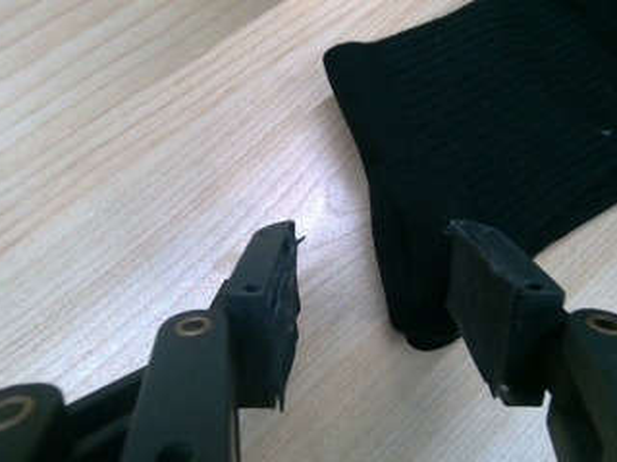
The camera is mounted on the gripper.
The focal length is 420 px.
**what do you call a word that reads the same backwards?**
A palindrome

**Along the optical axis, what's the offset from the spot at column 292, row 432 to the spot at column 135, row 154 in millimeters? No need to be exact. Reply in plain English.**
How much farther the spot at column 135, row 154 is than the spot at column 292, row 432 from the camera: 23 millimeters.

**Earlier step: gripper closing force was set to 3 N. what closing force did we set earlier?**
3 N

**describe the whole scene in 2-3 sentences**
The view looks down on a pale wood-grain surface with some glare near the middle. A black ribbed knit fabric item comes in from the upper right. Two dark gripper fingers with brass-coloured round fittings are open at the bottom, the right one next to the fabric's edge.

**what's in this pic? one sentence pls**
A black ribbed piece of fabric lies on a light wood-grain surface, with two black gripper fingers reaching in from the bottom of the frame.

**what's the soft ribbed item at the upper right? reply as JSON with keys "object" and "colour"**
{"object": "knit fabric item", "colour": "black"}

